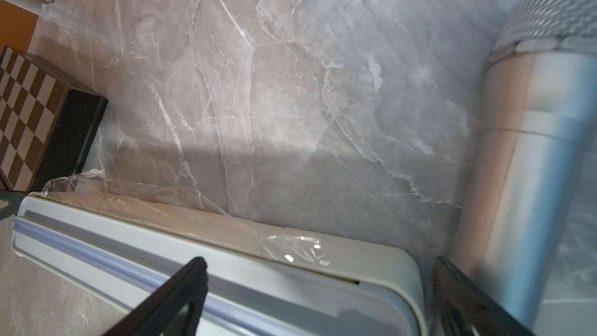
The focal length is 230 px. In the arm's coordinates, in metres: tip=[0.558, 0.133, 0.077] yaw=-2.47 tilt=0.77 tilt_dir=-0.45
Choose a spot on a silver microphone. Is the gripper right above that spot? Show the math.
Silver microphone: pixel (565, 60)
Spot straight below the gripper: (356, 242)
Error right in the picture: about 0.096 m
Error up in the picture: about 0.076 m
Picture right, in the arm's axes = (cos(yaw), sin(yaw)) = (cos(-2.47), sin(-2.47)) = (-0.783, -0.622)
Picture up, in the arm's axes = (-sin(yaw), cos(yaw)) = (0.622, -0.783)
Move = error right * picture right + error up * picture up = 0.096 * (-0.783, -0.622) + 0.076 * (0.622, -0.783) = (-0.028, -0.119) m
Target = tip + move = (0.558, 0.133) + (-0.028, -0.119) = (0.530, 0.014) m
Distance to move = sqrt((-0.028)^2 + (-0.119)^2) = 0.122 m
Lined up (within 0.02 m)? 0.122 >= 0.02, so no
